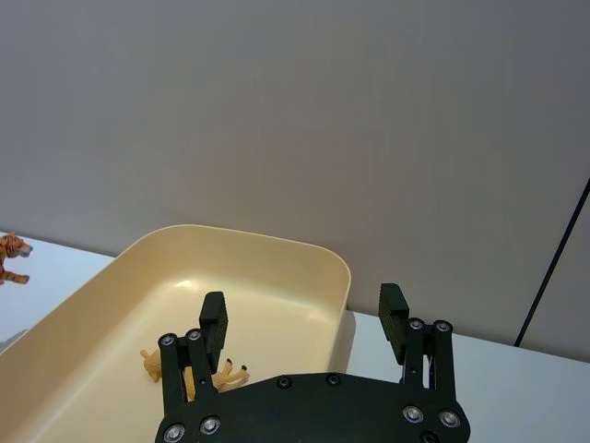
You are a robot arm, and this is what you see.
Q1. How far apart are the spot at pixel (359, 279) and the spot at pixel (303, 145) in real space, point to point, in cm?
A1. about 16.6 cm

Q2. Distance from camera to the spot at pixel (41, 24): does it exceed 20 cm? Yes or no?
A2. yes

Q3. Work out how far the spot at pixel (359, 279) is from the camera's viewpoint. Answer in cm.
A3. about 41.3 cm

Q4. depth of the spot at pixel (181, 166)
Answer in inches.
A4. about 16.0 in

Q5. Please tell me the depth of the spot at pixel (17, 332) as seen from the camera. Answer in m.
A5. about 0.419 m

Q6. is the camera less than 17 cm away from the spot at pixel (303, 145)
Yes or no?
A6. no

